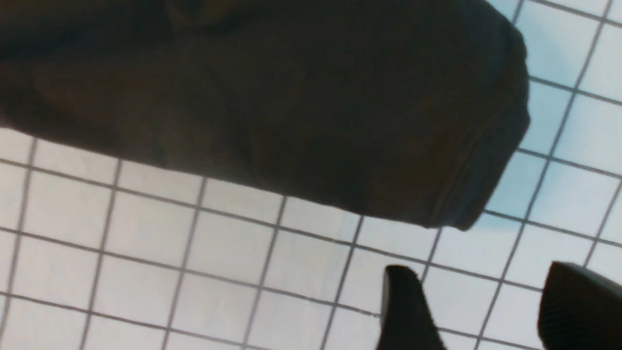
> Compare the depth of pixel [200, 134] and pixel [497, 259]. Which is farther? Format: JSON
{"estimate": "pixel [497, 259]"}
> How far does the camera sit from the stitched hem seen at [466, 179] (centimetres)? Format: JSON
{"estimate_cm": 24.1}
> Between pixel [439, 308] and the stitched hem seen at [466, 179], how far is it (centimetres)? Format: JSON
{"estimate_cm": 9.2}
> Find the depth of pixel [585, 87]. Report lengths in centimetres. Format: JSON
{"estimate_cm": 25.8}
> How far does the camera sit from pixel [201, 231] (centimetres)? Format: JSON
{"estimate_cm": 26.6}
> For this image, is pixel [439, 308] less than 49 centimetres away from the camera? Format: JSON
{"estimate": true}
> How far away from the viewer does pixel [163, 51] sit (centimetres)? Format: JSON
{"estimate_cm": 23.2}
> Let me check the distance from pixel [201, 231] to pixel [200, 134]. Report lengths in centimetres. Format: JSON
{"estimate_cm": 6.3}
